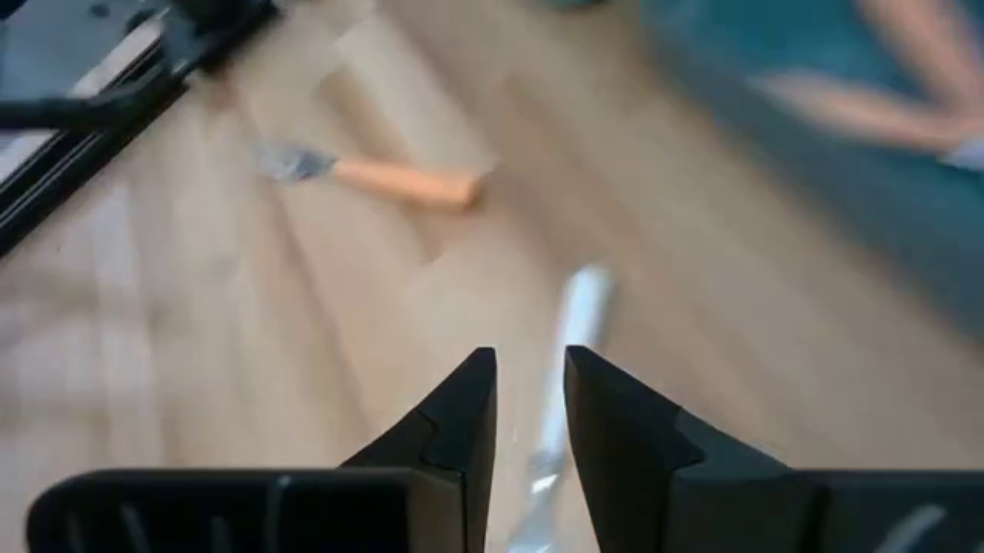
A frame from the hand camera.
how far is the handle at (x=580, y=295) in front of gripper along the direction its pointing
0.114 meters
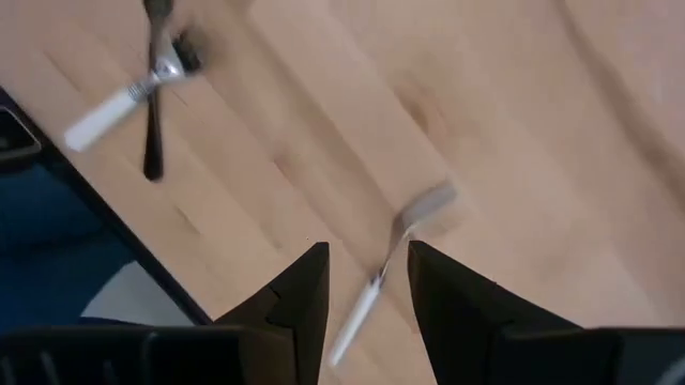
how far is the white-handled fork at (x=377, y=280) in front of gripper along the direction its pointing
0.112 meters
